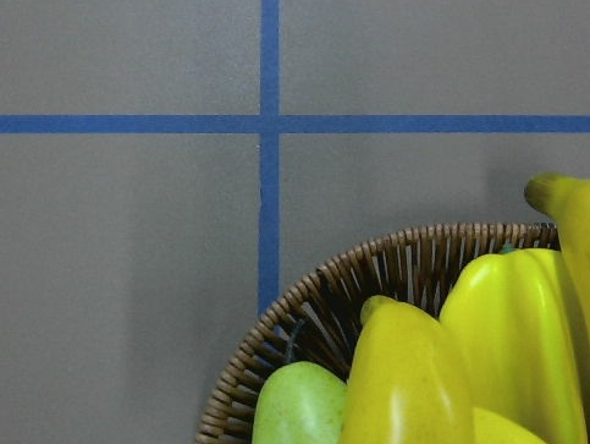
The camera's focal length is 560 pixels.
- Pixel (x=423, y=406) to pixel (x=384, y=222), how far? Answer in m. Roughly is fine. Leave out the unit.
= 0.14
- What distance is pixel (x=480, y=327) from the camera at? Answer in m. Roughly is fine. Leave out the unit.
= 0.21
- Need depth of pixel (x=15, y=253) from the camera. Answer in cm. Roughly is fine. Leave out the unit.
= 27
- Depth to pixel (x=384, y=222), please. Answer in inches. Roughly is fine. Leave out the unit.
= 11
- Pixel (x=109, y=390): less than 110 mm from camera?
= No
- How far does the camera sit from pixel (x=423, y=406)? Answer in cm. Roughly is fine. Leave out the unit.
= 15
